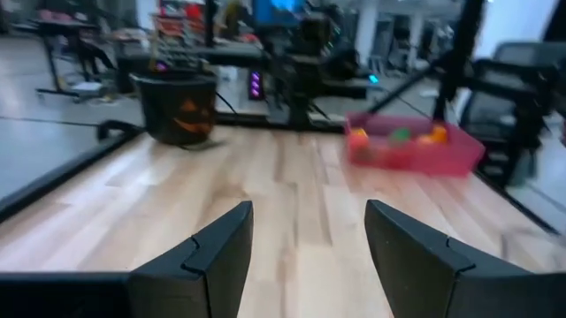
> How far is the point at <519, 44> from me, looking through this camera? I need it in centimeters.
160.7 centimeters.
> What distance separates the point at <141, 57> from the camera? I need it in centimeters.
394.5 centimeters.
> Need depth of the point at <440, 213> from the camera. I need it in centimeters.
43.8 centimeters.
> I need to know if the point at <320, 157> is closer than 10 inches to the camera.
No.
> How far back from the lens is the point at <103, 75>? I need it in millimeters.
3899 millimeters.
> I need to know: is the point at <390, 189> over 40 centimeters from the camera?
Yes.
